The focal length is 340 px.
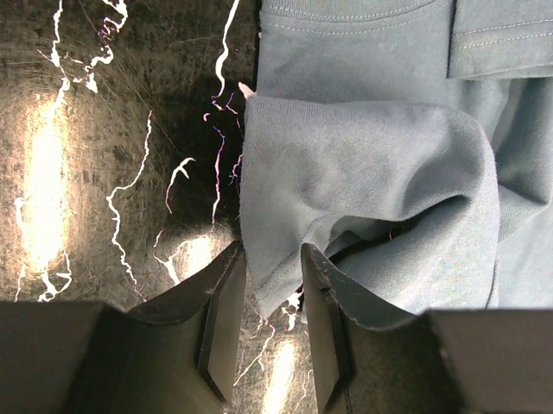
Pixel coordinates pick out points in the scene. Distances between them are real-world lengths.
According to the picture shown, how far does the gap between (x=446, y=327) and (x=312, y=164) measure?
9.9 centimetres

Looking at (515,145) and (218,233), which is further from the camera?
(515,145)

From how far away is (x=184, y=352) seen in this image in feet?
0.20

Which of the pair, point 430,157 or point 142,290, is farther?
point 142,290

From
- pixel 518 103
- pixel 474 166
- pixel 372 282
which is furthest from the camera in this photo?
pixel 518 103

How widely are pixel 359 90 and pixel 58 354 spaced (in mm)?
163

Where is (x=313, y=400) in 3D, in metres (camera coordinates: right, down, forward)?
(0.025, 0.133, 0.233)

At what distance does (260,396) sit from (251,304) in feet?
0.23

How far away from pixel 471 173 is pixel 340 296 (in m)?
0.08

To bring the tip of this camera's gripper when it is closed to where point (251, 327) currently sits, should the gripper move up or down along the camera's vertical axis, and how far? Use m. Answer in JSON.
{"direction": "down", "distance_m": 0.049}

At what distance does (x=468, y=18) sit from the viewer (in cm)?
16.9

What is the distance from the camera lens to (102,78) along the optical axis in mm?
130

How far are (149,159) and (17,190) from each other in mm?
52

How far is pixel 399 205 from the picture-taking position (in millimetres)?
139

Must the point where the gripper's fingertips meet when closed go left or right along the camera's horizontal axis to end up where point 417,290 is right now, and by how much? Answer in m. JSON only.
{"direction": "right", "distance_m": 0.067}

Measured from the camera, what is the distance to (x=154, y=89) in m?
0.14

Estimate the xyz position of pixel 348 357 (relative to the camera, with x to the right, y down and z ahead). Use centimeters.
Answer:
(1.4, 2.9, 6.6)

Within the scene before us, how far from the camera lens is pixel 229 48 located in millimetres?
143

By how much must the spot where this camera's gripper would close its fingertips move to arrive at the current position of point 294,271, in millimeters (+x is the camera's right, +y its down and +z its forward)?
(10, 9, 8)

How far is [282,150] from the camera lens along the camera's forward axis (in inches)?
5.00

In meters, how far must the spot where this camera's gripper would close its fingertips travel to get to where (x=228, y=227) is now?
0.03

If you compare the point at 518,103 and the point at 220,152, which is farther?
the point at 518,103

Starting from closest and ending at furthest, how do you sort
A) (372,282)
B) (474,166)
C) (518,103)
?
(474,166) < (372,282) < (518,103)

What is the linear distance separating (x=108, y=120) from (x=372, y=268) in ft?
0.43

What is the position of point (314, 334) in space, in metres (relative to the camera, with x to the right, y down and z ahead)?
(0.013, 0.046, 0.125)

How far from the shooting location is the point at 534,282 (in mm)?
280

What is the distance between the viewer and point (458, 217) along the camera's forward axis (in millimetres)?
140
